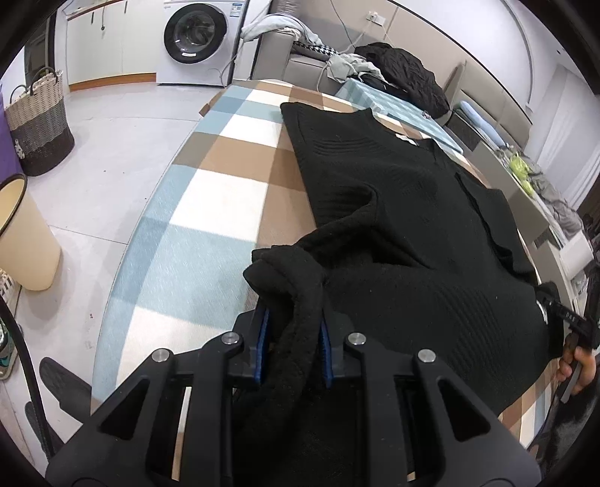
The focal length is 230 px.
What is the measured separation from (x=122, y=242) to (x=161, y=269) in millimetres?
789

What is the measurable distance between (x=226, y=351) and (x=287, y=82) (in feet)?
5.790

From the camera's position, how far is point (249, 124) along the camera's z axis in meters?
0.306

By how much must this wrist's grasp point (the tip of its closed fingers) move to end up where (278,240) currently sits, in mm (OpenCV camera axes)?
(-12, -35, 66)

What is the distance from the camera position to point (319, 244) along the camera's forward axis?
161 millimetres

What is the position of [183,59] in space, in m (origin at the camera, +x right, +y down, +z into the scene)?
(-0.885, -1.461, 1.299)

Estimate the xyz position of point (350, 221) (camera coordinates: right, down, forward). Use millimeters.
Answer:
(42, -14, 171)

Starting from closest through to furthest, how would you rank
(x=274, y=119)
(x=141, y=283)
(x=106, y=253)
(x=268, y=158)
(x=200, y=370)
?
(x=200, y=370)
(x=141, y=283)
(x=268, y=158)
(x=274, y=119)
(x=106, y=253)

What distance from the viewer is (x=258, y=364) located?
0.229ft

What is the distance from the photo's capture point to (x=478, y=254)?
236 millimetres

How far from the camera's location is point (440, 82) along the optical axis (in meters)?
2.081

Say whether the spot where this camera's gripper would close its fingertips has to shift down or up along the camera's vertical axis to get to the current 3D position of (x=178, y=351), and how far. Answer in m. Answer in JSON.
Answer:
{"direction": "down", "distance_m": 0.032}

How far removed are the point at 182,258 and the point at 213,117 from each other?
244 mm

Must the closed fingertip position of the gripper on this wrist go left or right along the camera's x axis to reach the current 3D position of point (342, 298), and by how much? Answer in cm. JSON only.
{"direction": "right", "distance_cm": 3.2}

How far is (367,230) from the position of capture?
175 mm

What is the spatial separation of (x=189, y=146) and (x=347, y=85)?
57.61 inches

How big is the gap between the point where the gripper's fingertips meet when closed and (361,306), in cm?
5.0

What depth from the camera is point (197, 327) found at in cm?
13.2

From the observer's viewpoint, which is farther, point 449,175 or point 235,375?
point 449,175

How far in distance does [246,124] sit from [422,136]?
0.472m

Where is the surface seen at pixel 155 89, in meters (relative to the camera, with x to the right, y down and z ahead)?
(-1.229, -1.342, 1.488)

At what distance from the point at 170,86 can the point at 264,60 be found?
3.198 feet

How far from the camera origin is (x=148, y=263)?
0.485ft

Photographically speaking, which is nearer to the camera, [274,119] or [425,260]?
[425,260]

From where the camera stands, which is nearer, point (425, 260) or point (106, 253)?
point (425, 260)

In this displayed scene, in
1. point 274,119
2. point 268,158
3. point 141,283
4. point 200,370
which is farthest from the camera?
point 274,119

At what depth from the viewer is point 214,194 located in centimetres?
20.7
